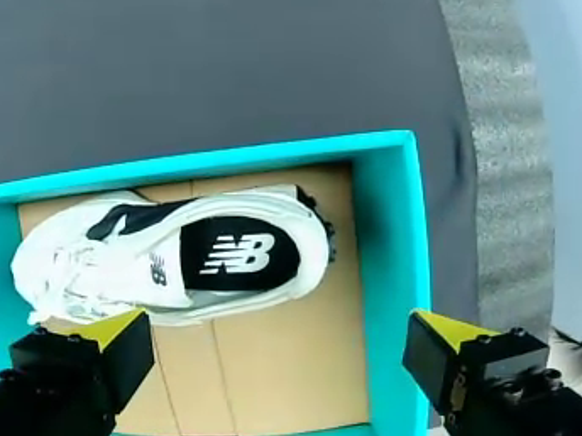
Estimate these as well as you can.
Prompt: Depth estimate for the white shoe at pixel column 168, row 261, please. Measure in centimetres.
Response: Its depth is about 22.2 centimetres.

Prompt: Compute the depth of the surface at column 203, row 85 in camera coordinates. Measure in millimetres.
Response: It's roughly 314 millimetres from the lens.

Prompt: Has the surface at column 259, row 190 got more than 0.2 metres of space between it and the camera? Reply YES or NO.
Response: YES

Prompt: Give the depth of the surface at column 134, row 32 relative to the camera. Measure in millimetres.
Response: 305 millimetres, roughly.

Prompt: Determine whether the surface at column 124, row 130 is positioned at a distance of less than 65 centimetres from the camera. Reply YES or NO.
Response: YES

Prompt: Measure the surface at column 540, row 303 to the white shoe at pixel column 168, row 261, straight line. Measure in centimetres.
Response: That's roughly 42.4 centimetres.

